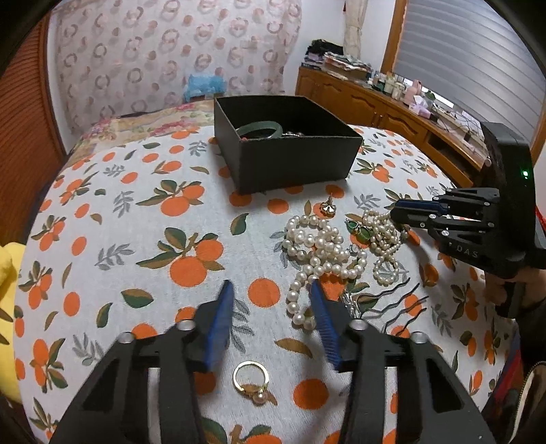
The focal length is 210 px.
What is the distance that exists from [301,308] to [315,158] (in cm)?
13.2

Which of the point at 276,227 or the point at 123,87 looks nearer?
the point at 276,227

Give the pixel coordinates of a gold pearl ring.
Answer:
(250,377)

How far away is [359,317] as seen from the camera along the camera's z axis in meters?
0.131

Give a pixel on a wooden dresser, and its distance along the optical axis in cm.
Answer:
[392,112], 107.9 cm

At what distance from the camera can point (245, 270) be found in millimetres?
145

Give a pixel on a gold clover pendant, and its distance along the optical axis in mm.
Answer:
[328, 208], 192 mm

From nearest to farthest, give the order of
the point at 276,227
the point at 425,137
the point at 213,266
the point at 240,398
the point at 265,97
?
the point at 240,398, the point at 213,266, the point at 276,227, the point at 265,97, the point at 425,137

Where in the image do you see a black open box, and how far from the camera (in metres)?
(286, 143), 0.160 metres

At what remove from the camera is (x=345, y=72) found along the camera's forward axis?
1.294 m

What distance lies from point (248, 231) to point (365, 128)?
0.350m

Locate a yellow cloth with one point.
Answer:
(6, 307)

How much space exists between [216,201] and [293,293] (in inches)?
4.13

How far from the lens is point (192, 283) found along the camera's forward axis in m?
0.133

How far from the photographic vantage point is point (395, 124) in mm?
1094

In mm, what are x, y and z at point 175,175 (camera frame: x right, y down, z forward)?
(-103, -60, 199)

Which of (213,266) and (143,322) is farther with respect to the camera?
(213,266)

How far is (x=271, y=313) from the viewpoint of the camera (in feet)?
0.419

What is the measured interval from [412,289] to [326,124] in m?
0.206

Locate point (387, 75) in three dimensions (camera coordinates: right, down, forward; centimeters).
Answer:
(102.5, -139.2, 126.5)

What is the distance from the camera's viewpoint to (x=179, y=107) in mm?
1044

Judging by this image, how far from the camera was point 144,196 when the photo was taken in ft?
0.575
